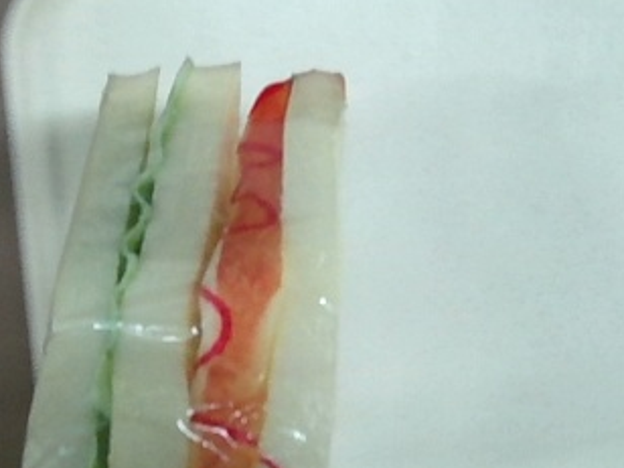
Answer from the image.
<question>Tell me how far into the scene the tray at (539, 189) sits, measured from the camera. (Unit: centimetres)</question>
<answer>Roughly 28.7 centimetres.</answer>
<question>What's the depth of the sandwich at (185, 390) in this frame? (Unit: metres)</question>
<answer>Roughly 0.107 metres.</answer>
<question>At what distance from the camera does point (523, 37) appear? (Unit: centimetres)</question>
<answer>Roughly 27.5 centimetres.</answer>
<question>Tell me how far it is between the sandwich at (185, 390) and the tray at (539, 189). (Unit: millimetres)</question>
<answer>Roughly 208 millimetres.</answer>
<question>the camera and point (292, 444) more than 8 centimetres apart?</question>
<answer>Yes.</answer>
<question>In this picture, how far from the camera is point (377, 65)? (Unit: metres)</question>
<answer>Roughly 0.273 metres.</answer>
